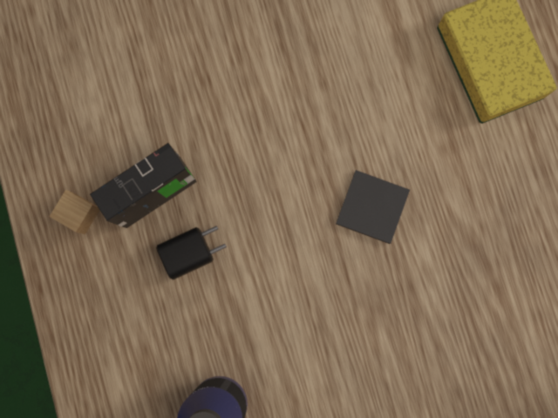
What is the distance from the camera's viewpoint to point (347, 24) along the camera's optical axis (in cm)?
69.0

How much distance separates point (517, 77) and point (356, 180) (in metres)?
0.180

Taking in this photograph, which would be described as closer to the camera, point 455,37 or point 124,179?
point 124,179

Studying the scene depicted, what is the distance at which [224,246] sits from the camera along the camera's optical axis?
652 mm

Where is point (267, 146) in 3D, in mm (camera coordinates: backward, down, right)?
(-677, -62, -12)

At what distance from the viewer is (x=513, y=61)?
0.648 meters

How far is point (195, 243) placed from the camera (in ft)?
2.108

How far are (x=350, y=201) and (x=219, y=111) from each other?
15.9 centimetres

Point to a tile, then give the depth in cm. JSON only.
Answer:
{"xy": [372, 206], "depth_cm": 66.0}

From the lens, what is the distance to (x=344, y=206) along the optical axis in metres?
0.660

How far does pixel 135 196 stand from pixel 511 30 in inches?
15.18

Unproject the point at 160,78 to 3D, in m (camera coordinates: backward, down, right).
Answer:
(-0.687, -0.131, -0.119)

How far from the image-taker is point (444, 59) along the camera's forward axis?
26.97 inches

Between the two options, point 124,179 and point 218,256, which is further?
point 218,256

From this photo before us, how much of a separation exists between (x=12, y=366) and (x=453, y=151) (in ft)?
3.804

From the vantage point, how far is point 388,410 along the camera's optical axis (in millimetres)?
647

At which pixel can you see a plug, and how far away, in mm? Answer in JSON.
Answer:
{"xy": [187, 252], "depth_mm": 642}

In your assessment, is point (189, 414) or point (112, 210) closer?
point (189, 414)

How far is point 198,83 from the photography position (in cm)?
68.6
